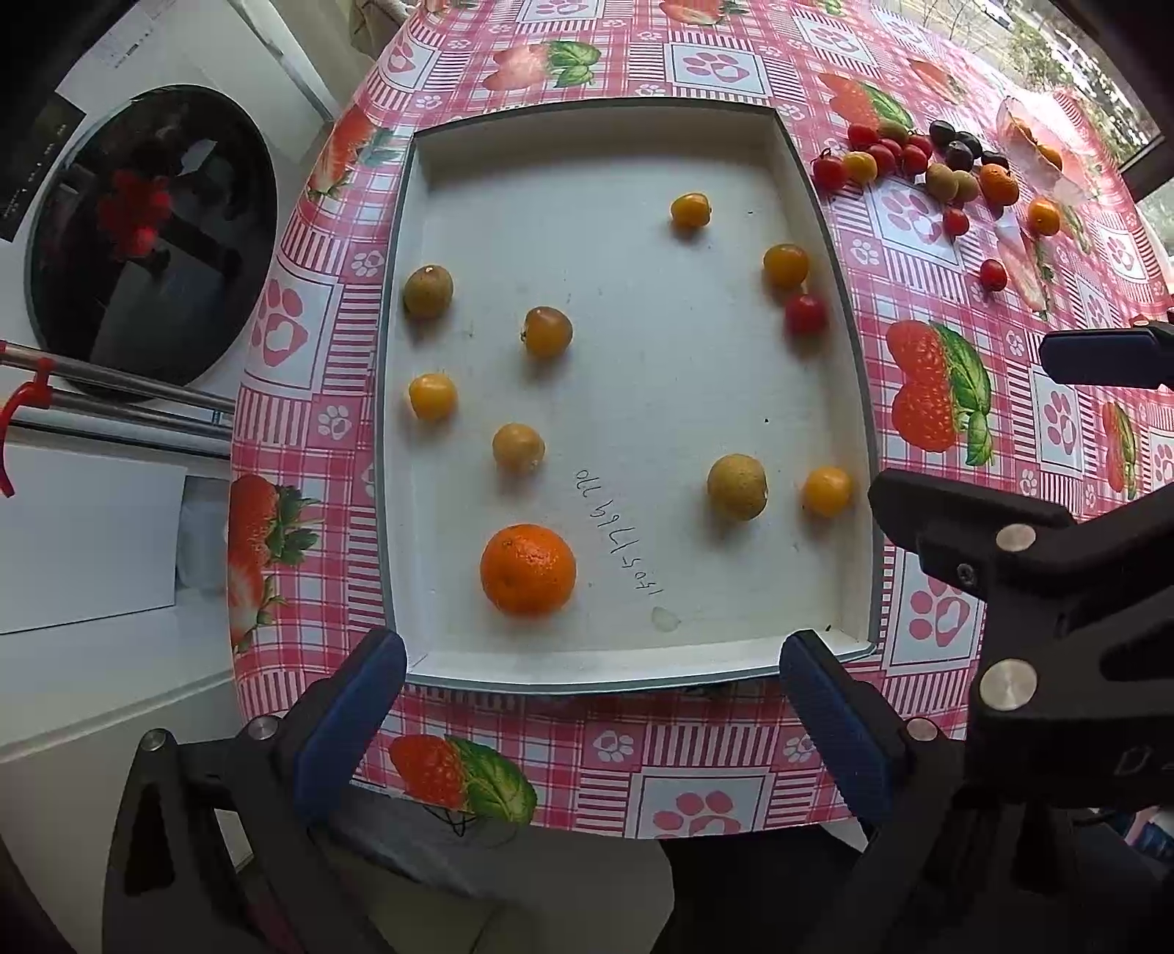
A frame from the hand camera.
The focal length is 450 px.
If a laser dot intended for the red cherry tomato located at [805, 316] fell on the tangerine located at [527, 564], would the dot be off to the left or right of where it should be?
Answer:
Left
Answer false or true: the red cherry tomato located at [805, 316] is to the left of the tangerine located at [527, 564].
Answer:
False
